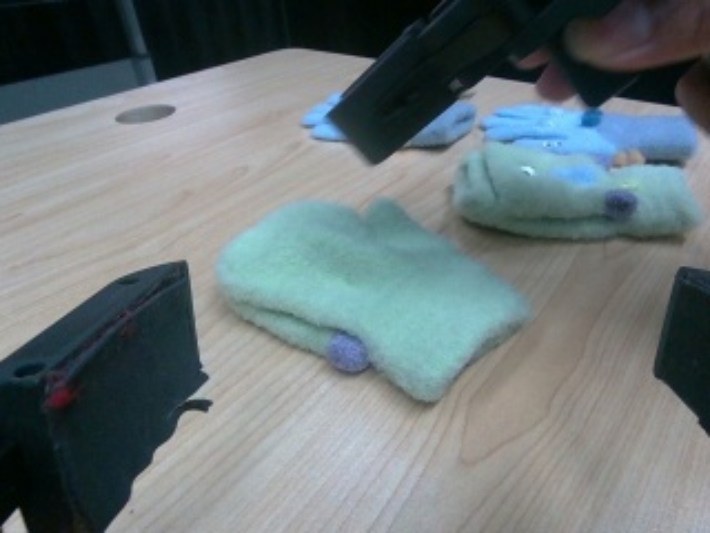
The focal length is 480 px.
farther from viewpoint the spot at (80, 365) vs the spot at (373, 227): the spot at (373, 227)
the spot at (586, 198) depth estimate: 22.3 cm
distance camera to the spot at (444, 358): 15.2 cm
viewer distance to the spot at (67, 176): 32.9 cm
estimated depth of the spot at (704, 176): 27.5 cm
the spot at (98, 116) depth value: 43.1 cm
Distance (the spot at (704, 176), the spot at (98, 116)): 46.6 cm
